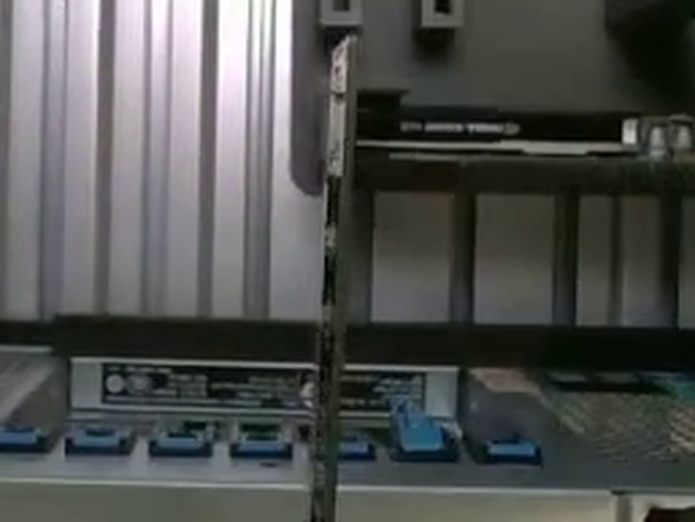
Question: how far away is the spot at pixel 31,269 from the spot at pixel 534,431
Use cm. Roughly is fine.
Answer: Somewhere around 20 cm.

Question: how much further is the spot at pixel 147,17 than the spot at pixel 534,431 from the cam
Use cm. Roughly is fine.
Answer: I'd say 9 cm.

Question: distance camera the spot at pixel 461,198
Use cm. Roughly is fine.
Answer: The depth is 42 cm.

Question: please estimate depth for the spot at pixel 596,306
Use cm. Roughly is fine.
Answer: About 43 cm.

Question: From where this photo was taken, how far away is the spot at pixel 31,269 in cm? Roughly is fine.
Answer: Depth: 40 cm.

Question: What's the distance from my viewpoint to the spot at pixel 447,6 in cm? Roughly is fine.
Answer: 39 cm.

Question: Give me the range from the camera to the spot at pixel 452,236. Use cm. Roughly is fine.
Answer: I'd say 42 cm.

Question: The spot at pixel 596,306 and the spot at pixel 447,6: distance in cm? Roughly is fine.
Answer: Close to 13 cm.

